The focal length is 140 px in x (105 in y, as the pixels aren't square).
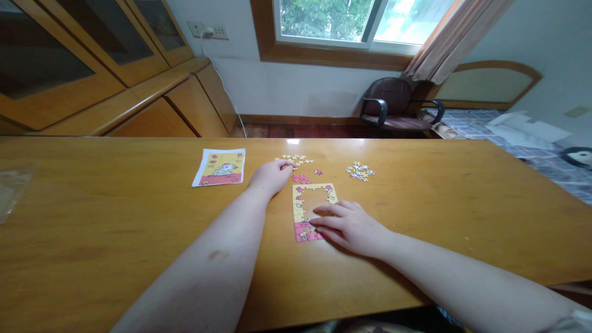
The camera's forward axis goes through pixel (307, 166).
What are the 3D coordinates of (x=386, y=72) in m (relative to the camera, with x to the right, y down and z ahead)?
(0.740, -1.172, 1.362)

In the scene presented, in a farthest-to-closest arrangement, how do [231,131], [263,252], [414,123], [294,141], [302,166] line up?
[231,131], [414,123], [294,141], [302,166], [263,252]

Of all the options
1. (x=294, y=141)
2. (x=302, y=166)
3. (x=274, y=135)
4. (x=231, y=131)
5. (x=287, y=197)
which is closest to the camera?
(x=287, y=197)

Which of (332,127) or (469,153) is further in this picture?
(332,127)

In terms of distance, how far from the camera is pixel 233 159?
396mm

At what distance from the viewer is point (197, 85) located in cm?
92.6

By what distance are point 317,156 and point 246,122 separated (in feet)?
5.609

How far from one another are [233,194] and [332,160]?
28.4 cm

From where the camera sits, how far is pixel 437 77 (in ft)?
4.218

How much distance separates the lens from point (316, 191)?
345mm

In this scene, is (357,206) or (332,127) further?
(332,127)

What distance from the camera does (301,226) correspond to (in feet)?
0.938

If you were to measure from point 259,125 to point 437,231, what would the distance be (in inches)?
75.35

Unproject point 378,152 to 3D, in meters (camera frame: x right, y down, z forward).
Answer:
(0.234, -0.062, 0.478)

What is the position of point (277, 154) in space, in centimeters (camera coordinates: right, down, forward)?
(-8.8, -4.6, 42.5)

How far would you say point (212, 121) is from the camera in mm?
1142

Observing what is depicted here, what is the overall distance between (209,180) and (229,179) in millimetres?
45

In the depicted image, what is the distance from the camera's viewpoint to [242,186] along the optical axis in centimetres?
34.2

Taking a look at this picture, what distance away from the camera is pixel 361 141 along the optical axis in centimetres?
51.5

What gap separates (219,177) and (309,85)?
1.544m

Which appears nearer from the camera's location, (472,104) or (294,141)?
(294,141)

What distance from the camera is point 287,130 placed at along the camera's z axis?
1.715 metres

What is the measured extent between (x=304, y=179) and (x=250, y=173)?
142mm
